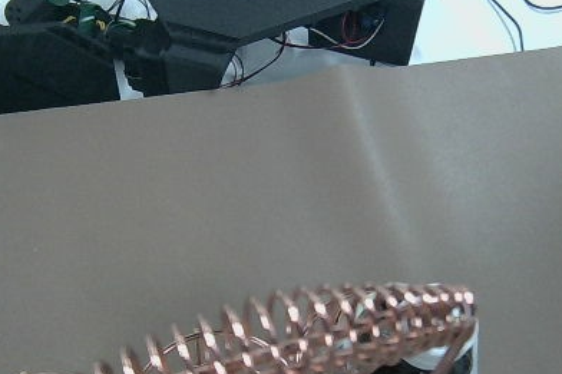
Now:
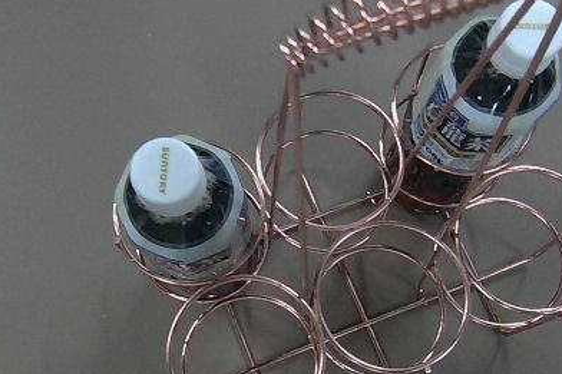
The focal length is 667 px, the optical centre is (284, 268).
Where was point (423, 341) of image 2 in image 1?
out of view
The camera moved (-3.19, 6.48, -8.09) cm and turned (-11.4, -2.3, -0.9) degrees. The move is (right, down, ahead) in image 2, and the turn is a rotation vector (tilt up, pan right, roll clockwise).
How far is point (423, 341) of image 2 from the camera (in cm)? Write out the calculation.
Match in image 1: out of view, so can't triangulate
Depth by eye ≈ 47.7 cm
